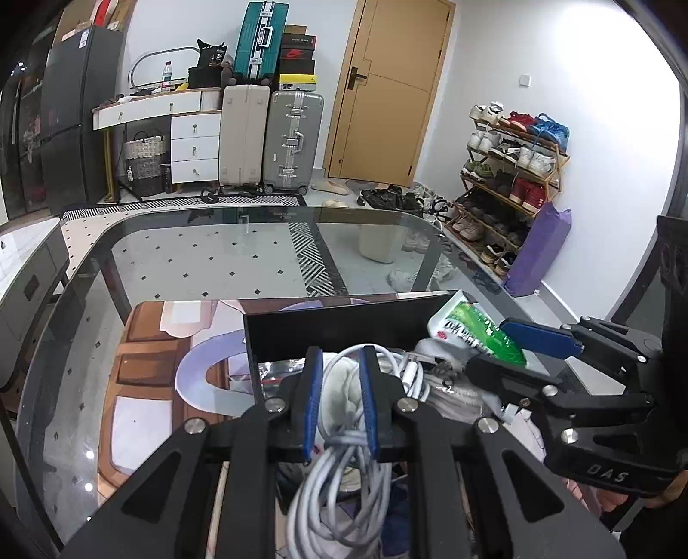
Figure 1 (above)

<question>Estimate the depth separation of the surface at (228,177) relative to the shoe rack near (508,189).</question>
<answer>Roughly 11.6 in</answer>
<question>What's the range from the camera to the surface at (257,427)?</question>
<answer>Roughly 2.8 in</answer>
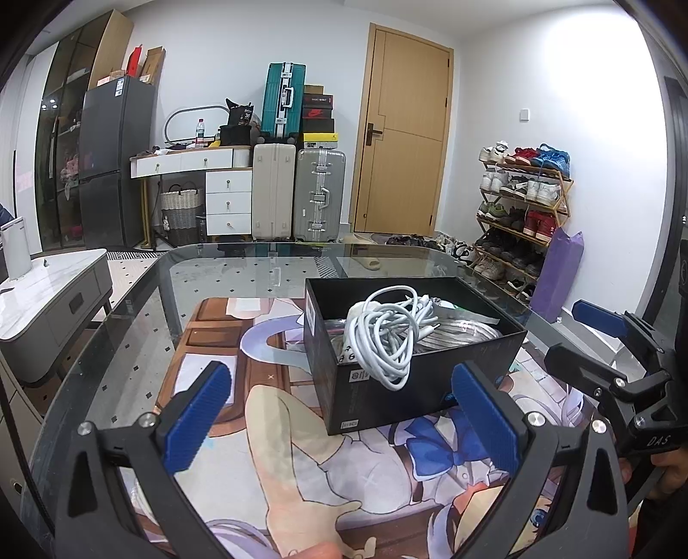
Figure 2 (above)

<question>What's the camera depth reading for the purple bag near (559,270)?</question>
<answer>Roughly 41.8 in</answer>
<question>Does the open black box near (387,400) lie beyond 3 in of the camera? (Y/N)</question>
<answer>Y</answer>
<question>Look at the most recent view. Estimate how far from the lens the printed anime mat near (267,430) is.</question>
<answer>Roughly 6.6 in</answer>
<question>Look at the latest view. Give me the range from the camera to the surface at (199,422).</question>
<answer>Roughly 2.8 in</answer>
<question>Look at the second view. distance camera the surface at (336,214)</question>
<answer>Roughly 74.6 in</answer>
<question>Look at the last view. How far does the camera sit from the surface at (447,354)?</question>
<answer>Roughly 6.4 in</answer>
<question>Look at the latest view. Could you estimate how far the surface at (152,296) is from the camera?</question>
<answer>Roughly 13.8 in</answer>
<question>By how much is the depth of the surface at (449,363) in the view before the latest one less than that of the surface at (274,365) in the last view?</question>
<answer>4.0 in</answer>
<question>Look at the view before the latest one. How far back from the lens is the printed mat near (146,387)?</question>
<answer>Roughly 6.3 in</answer>
